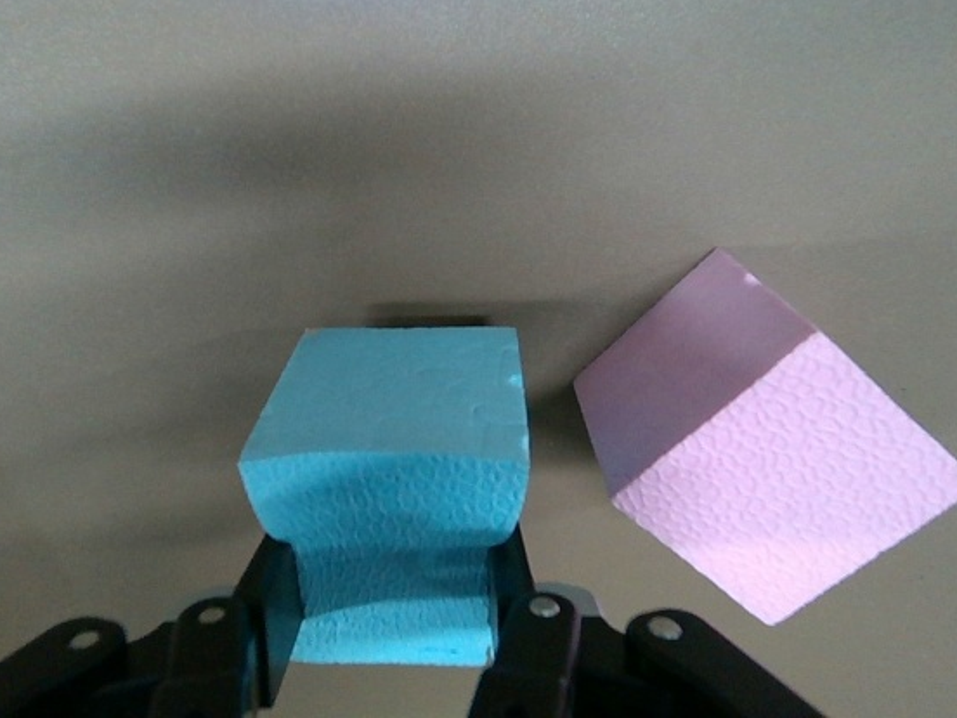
If a vertical line is drawn on the image halfway between the pale pink block at pixel column 779, row 488 and the light blue block at pixel column 384, row 462, is the light blue block at pixel column 384, row 462 to its right or left? Answer: left
Spin the picture a full turn in its own plane. Which side of the light blue block at pixel column 384, row 462 is the pale pink block at pixel column 779, row 488 on then, left or right? Answer: right
